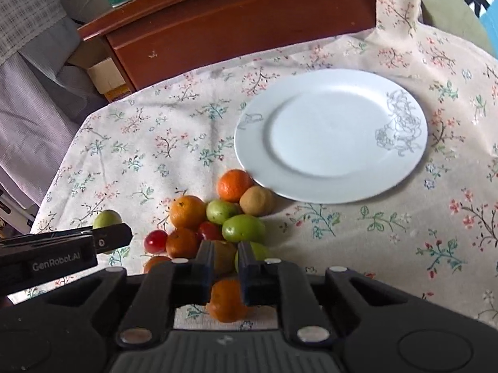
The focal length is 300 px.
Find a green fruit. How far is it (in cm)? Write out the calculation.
Pixel: (240, 228)
Edges: (222, 228), (265, 228)
Size in pixels = 265 − 222 = 43 px
Physical size ≈ 3.4 cm
Distance from the camera = focal length × physical size ÷ size in pixels = 300 × 3.4 ÷ 43 = 23.7 cm
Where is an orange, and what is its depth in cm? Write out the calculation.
Pixel: (233, 183)
Edges: (221, 199), (244, 171)
Size in pixels = √((244 − 221)² + (199 − 171)²) = 36 px
Physical size ≈ 3.3 cm
Distance from the camera = focal length × physical size ÷ size in pixels = 300 × 3.3 ÷ 36 = 27.5 cm
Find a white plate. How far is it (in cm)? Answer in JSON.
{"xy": [325, 136], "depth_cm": 29.6}
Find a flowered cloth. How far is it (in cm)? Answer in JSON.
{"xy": [462, 236], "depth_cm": 17.6}
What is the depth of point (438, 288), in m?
0.16
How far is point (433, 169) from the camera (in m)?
0.22
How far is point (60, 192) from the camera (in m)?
0.40
